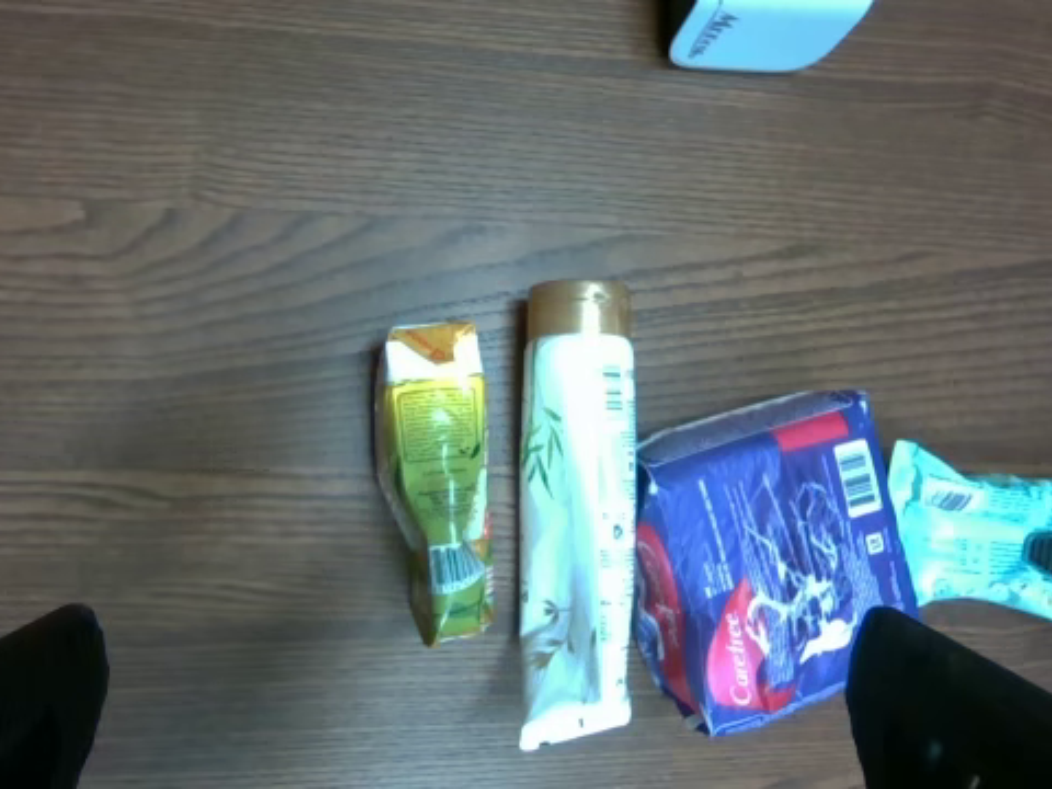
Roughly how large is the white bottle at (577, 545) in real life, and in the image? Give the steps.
Actual span ≈ 19.5 cm
Edges: (577, 281), (577, 735)
Span in the image = 735 - 281 = 454 px
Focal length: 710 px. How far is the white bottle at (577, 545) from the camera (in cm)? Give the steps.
Distance = focal length × actual span / span in the image = 710 × 19.5 / 454 = 30.5 cm
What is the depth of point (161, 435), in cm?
32.6
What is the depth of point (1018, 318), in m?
0.405
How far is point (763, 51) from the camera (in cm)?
36.3
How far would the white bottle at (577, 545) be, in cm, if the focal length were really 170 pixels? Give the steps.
Distance = focal length × actual span / span in the image = 170 × 19.5 / 454 = 7.3 cm
